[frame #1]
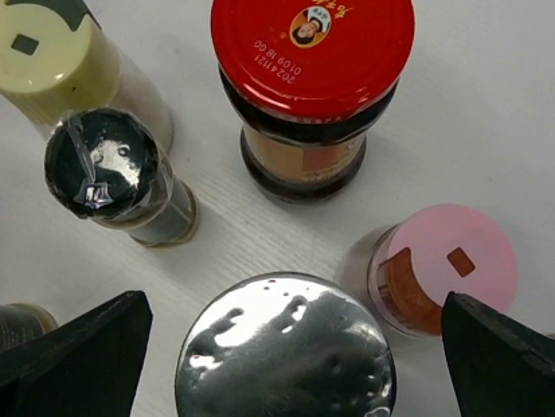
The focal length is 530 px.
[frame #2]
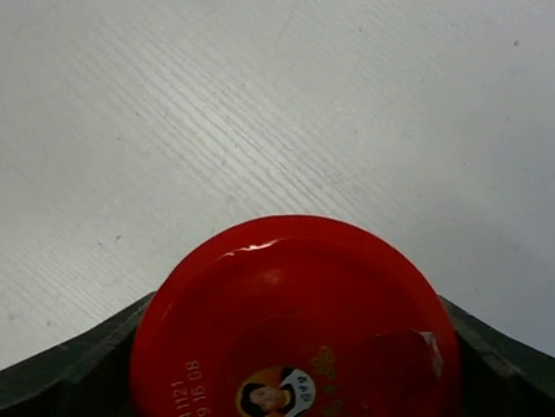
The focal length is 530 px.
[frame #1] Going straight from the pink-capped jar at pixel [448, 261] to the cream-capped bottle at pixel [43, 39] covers 16.7 centimetres.
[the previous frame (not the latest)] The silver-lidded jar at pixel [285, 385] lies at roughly 12.9 centimetres from the camera.
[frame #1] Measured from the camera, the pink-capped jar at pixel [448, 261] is 18.0 centimetres away.
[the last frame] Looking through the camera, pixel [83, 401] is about 9.1 centimetres away.
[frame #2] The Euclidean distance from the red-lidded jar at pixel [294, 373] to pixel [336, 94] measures 16.3 centimetres.
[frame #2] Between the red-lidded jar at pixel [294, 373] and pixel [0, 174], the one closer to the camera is the red-lidded jar at pixel [294, 373].
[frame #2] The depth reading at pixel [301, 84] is 24.0 centimetres.
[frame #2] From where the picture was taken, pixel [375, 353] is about 9.9 centimetres away.
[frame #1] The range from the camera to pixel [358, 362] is 13.1 centimetres.
